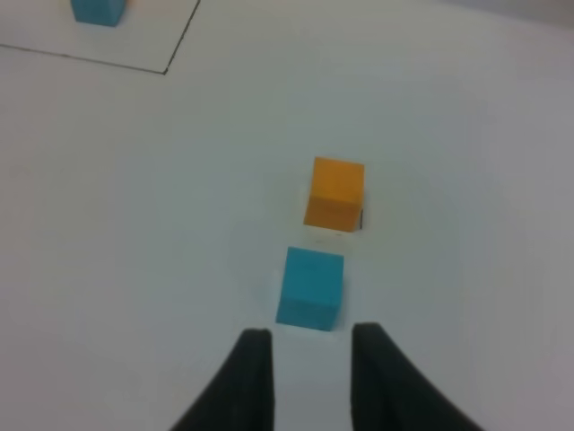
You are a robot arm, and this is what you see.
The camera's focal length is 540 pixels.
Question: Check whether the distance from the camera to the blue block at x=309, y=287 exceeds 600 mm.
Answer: No.

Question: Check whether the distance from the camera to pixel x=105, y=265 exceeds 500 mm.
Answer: No.

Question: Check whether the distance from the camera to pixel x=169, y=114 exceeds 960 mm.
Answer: No.

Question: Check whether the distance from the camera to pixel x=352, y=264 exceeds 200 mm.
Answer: Yes.

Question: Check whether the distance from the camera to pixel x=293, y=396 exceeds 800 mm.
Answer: No.

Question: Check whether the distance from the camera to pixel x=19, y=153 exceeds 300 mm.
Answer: Yes.

